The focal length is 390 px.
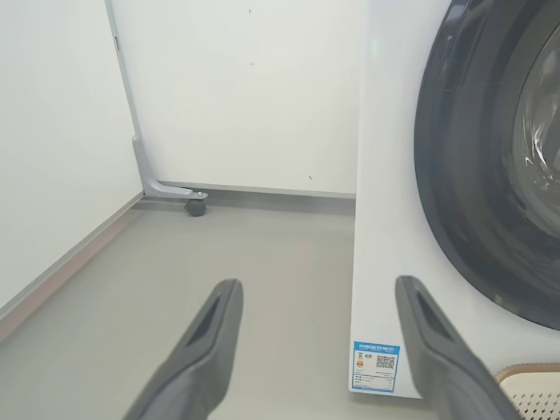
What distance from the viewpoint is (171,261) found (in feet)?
2.79

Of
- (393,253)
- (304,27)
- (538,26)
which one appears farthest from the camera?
(304,27)

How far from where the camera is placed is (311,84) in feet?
2.75

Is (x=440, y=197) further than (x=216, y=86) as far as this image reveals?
No

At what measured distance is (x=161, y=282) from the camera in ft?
2.61

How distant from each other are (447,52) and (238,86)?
63.2 centimetres

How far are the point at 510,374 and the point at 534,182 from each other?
0.762ft

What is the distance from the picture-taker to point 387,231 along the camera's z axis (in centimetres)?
41.5

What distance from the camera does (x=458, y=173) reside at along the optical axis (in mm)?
350

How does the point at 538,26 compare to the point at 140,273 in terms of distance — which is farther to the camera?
the point at 140,273

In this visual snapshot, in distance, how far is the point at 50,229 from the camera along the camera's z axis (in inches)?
30.44

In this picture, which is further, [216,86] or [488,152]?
[216,86]

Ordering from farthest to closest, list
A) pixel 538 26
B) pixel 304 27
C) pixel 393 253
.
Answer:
pixel 304 27
pixel 393 253
pixel 538 26

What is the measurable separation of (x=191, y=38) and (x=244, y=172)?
31.7cm

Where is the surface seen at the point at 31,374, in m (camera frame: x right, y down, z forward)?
(-0.384, 0.254, 0.625)

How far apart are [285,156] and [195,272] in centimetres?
33.5

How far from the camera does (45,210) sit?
2.481 feet

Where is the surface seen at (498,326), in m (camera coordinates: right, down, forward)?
(0.255, 0.137, 0.440)

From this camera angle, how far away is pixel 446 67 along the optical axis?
30.9cm

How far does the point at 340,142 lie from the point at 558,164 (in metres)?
0.56

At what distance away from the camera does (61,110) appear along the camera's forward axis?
2.494ft

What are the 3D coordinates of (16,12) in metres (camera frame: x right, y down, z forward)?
(-0.415, -0.312, 0.642)

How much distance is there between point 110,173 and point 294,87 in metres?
0.46
